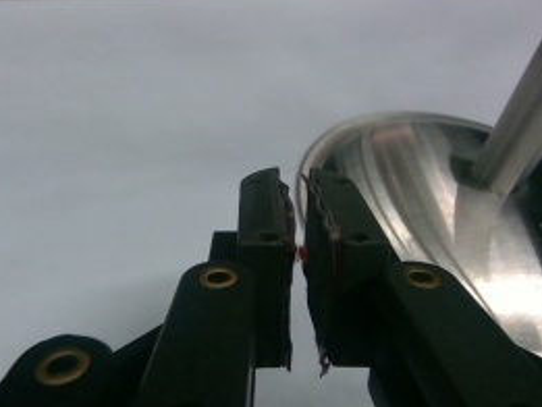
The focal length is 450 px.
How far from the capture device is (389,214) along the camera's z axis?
0.583 ft

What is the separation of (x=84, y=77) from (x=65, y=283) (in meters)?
0.13

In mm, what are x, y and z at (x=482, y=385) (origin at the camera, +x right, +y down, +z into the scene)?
(24, 21, 53)

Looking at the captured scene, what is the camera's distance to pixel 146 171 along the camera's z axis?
7.28 inches

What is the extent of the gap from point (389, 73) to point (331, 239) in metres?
0.22

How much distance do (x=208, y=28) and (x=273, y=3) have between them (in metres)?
0.07

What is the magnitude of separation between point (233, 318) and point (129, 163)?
139 mm

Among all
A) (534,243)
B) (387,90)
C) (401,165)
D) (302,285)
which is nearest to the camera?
(302,285)

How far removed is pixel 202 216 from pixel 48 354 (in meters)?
0.11

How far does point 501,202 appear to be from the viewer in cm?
18.3

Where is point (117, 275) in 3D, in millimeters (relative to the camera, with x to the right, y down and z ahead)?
(-51, 23, 146)

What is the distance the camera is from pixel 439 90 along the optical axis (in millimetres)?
269

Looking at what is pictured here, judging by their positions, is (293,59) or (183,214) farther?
(293,59)

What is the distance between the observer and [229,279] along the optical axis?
0.07 metres

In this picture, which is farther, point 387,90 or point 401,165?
point 387,90

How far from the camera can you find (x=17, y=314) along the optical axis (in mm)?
131

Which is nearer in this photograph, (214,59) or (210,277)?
(210,277)

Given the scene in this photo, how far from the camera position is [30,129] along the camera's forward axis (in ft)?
0.64

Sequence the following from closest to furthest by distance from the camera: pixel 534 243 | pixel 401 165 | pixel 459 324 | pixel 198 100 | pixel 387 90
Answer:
pixel 459 324
pixel 534 243
pixel 401 165
pixel 198 100
pixel 387 90

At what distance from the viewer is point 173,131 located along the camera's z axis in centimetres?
20.7

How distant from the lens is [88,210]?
0.541ft

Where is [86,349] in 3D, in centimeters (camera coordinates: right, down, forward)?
(-2.5, 2.0, 6.0)

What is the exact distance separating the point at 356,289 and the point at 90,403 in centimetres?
4.5
